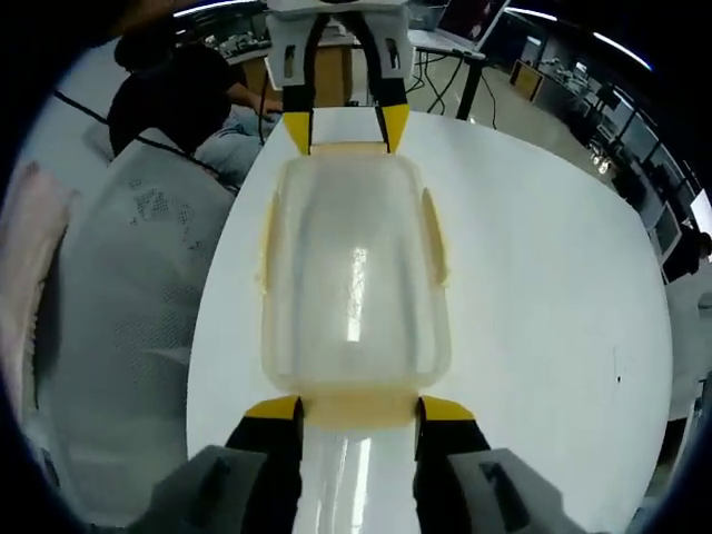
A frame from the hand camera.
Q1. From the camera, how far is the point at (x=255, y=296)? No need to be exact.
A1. About 21 cm.

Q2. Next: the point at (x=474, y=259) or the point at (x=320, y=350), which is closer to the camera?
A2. Should be the point at (x=320, y=350).

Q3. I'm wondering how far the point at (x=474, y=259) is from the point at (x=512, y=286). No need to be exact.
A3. 5 cm

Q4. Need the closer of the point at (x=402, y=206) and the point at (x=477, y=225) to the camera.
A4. It's the point at (x=402, y=206).

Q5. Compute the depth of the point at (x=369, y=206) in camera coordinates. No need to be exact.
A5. It's about 18 cm away.

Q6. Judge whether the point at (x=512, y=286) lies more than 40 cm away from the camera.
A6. No.

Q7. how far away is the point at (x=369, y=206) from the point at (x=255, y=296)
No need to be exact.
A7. Roughly 14 cm in a straight line.

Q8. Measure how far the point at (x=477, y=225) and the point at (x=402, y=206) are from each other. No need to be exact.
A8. Somewhere around 13 cm.

